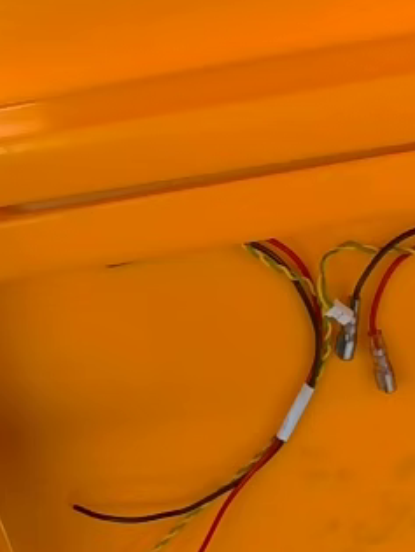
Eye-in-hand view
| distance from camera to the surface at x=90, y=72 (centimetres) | 21.6 |
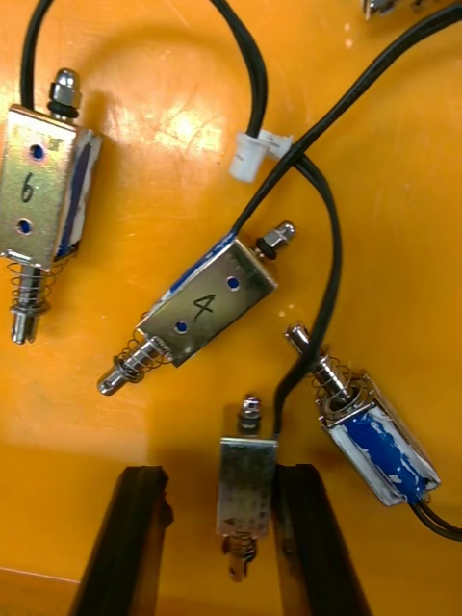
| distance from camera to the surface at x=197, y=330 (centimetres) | 8.3 |
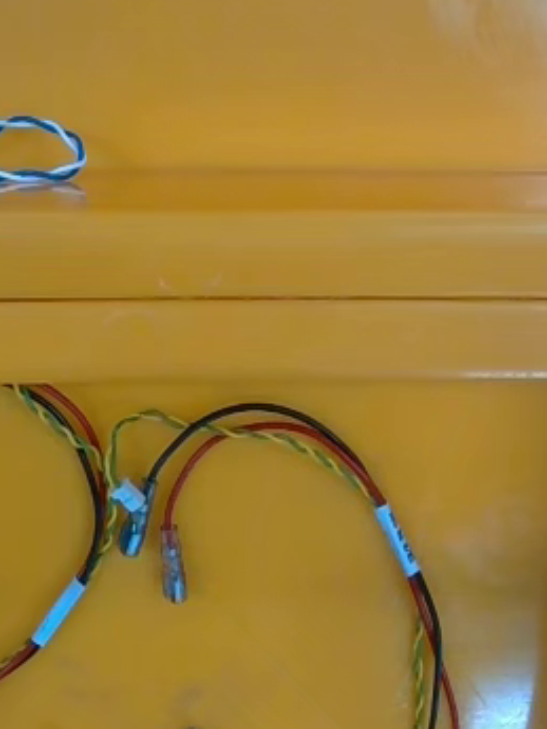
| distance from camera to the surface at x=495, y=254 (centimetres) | 15.5 |
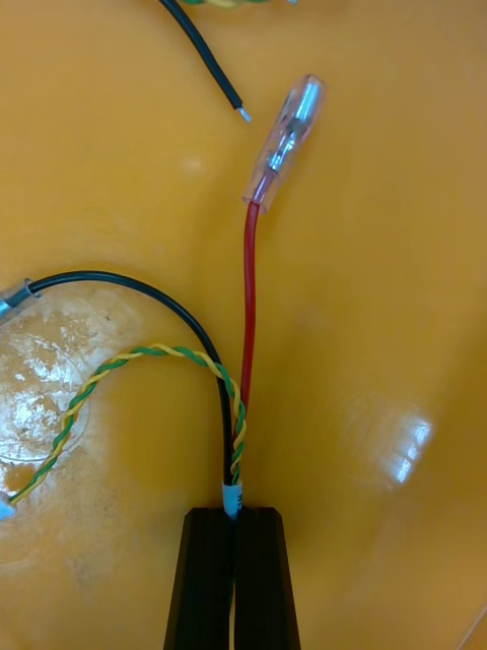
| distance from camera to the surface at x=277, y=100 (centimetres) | 7.2 |
